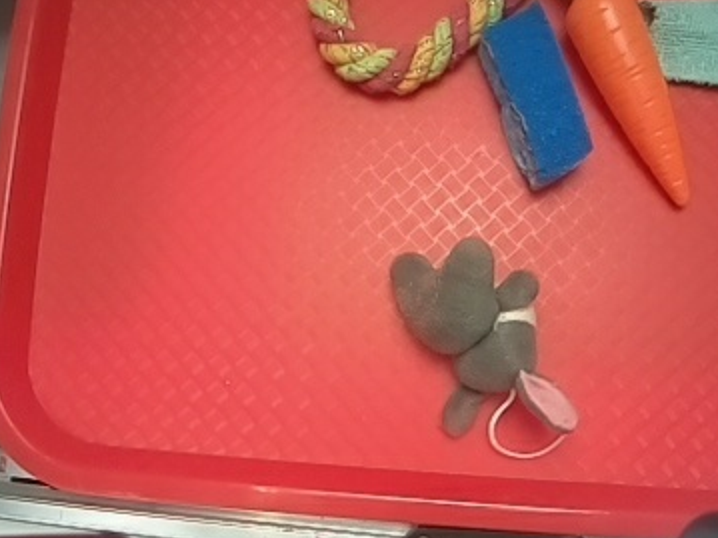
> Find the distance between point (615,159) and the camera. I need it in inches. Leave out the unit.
11.1
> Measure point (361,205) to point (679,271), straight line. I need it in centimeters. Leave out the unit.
13.8
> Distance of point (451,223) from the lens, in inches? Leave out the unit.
11.2
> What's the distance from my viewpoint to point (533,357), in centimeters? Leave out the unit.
24.3
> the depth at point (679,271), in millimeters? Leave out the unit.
272
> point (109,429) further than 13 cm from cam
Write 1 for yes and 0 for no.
1
